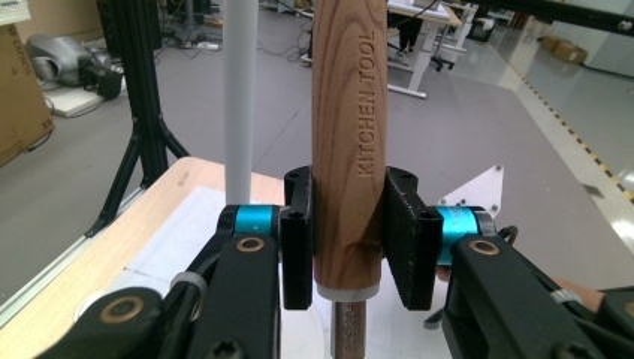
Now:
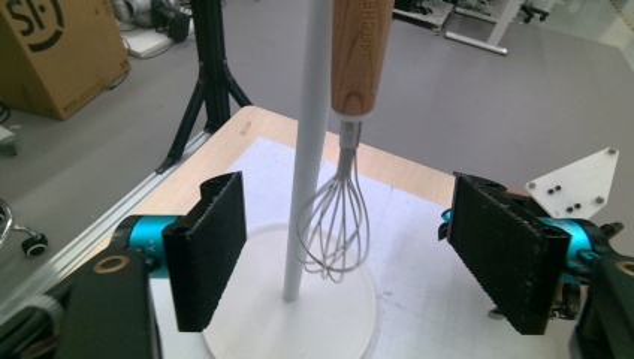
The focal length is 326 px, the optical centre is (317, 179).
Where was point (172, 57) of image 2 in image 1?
[102, 115]
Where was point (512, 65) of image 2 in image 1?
[431, 106]
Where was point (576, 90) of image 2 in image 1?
[485, 125]
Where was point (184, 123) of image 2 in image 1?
[118, 181]
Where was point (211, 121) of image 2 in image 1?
[148, 177]
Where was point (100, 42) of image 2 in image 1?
[18, 102]
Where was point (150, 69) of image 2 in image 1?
[77, 128]
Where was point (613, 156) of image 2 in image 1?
[500, 171]
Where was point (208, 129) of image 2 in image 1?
[144, 185]
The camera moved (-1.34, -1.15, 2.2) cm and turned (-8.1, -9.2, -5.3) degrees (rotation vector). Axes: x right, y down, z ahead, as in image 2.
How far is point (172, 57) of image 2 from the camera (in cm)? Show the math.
Match in image 1: (102, 115)
Lens distortion: small
With the camera's turn undone = (102, 115) rotated by (8.1, 9.2, 5.3) degrees = (172, 57)
Shift in x = 172 - 172 = 0 px, too small to triangulate
Depth ≈ 189.0 cm
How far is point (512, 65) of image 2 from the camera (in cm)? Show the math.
Match in image 1: (431, 106)
Lens distortion: small
With the camera's turn undone = (431, 106) rotated by (8.1, 9.2, 5.3) degrees = (510, 63)
Shift in x = 510 - 512 = -2 px, too small to triangulate
Depth ≈ 236.5 cm
